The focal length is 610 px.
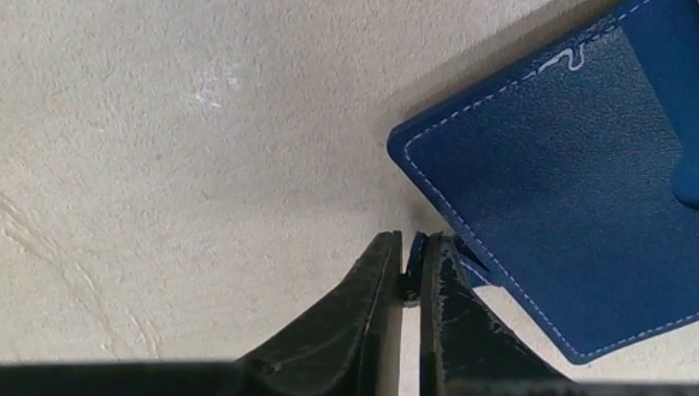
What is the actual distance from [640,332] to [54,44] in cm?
17.0

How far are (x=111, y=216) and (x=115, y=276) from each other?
0.075ft

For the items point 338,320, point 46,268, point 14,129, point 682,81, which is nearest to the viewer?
point 338,320

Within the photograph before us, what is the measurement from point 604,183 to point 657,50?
1.43 inches

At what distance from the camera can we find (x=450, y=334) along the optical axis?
8.6 centimetres

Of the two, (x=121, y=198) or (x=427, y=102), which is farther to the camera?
(x=121, y=198)

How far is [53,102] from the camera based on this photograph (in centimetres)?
14.9

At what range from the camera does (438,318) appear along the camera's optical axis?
0.093 meters

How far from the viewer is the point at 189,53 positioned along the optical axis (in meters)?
0.137

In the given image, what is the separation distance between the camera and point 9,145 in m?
0.158

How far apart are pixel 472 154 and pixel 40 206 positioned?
0.111 metres

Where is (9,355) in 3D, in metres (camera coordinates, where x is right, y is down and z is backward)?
(-0.104, 0.048, -0.213)

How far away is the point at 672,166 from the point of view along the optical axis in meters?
0.139

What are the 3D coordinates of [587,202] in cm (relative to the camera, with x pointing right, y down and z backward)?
(6.0, 0.1, -14.8)

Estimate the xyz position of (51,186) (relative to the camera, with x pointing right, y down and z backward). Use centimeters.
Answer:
(-7.3, -0.3, -16.6)

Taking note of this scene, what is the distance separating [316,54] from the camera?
0.135 meters

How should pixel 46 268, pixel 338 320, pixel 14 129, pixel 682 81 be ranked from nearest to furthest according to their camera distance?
pixel 338 320
pixel 682 81
pixel 14 129
pixel 46 268

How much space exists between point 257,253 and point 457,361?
0.106 meters

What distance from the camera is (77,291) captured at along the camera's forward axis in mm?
191

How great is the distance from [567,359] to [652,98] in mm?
92

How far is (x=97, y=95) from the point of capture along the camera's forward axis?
14.7 centimetres

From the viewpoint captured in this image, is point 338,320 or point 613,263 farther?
point 613,263

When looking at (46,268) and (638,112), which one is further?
(46,268)
